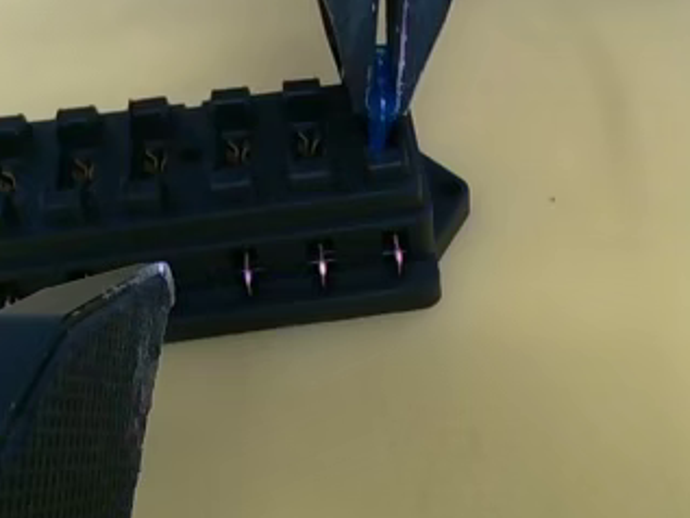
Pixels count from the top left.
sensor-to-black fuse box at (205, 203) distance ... 158 millimetres.
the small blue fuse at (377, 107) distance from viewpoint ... 154 millimetres.
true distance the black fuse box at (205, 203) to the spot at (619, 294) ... 82 millimetres.
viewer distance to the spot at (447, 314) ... 169 millimetres.
